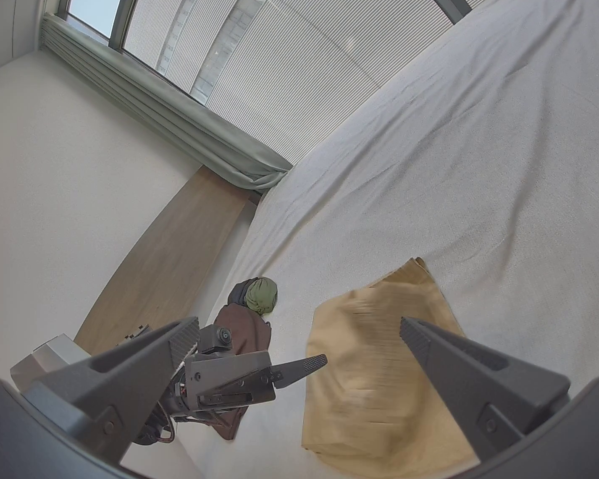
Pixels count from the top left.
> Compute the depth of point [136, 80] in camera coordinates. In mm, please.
About 924 mm.
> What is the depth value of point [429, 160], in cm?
Looks like 37.2 cm.
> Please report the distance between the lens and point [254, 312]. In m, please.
That's 0.608 m.
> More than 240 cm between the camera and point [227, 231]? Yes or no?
no
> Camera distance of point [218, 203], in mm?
I'd estimate 1305 mm.
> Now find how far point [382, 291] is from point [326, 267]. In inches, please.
roughly 8.5 in
